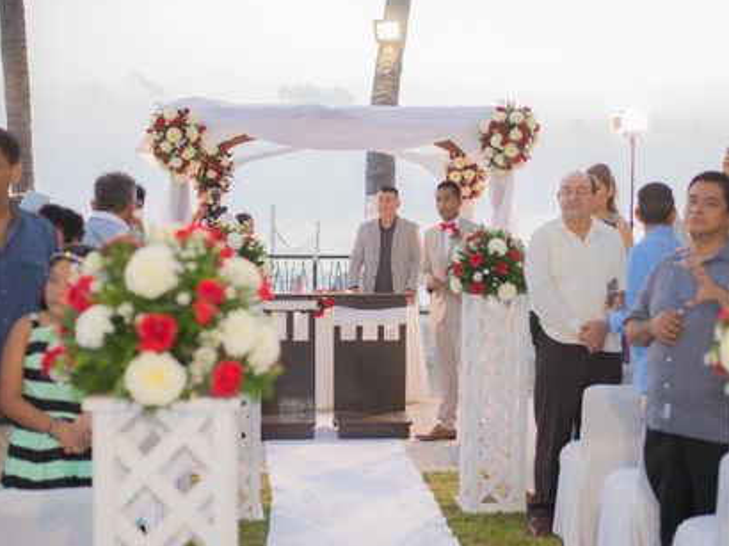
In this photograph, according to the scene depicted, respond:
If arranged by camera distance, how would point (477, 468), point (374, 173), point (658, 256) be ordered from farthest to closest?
point (374, 173) → point (477, 468) → point (658, 256)

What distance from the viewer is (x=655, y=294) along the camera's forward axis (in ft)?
18.4

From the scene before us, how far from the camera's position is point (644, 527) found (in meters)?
5.76

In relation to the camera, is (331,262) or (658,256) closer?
(658,256)

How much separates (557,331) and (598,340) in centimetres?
29

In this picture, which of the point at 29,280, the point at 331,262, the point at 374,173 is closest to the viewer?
the point at 29,280

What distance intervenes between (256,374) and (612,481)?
3.33 metres

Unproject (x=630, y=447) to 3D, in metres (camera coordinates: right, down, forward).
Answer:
(1.54, 1.01, 6.72)

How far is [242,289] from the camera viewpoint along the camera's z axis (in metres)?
3.56

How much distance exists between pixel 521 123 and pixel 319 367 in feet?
11.1

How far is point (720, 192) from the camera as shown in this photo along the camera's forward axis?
5.33 metres

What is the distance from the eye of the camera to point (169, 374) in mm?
3312

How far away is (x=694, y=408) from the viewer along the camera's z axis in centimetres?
528

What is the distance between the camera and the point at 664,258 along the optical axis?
18.6 feet

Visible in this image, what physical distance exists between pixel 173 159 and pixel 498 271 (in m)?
3.47

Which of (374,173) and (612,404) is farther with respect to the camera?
(374,173)

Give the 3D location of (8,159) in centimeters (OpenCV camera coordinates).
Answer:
(-151, -48, 503)

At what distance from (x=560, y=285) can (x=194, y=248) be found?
4.06 meters

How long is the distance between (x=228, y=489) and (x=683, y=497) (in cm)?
281

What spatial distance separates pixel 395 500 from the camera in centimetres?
830

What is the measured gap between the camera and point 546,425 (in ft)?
23.9

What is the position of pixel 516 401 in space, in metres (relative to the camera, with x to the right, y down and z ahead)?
(1.05, 0.89, 8.09)

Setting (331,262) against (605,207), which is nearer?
(605,207)
